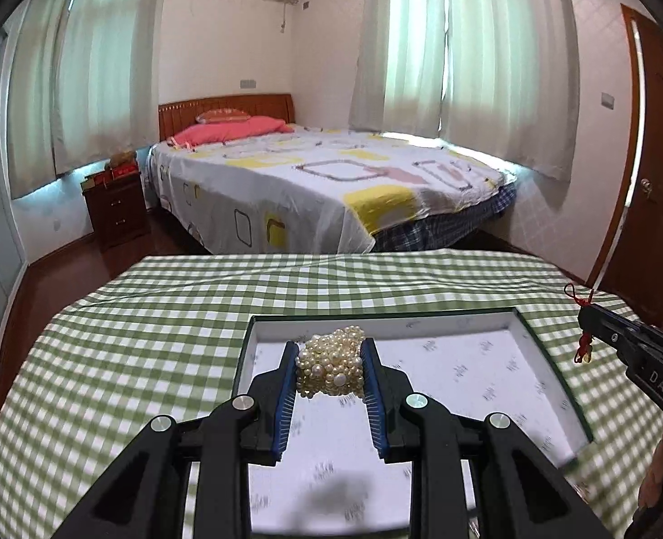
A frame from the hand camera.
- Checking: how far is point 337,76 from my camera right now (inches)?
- Point 337,76 sits about 79.2 in away.
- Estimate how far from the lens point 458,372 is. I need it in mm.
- It's roughly 264 mm from the lens.
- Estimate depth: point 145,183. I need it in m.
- 1.798 m or so.
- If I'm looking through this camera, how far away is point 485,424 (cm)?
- It's roughly 5.9 cm from the lens.
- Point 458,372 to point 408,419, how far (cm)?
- I get 23.8 cm.
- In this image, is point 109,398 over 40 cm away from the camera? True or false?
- false
